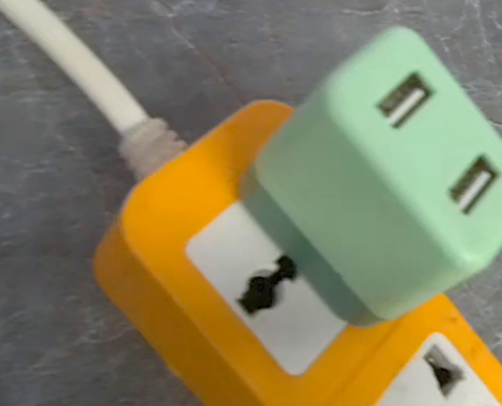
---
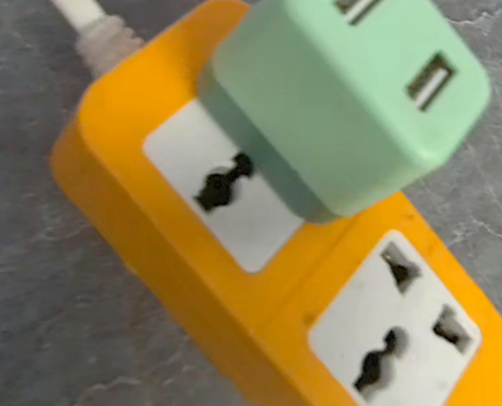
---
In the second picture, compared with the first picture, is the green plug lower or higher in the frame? higher
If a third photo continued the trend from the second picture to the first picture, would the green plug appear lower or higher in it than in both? lower
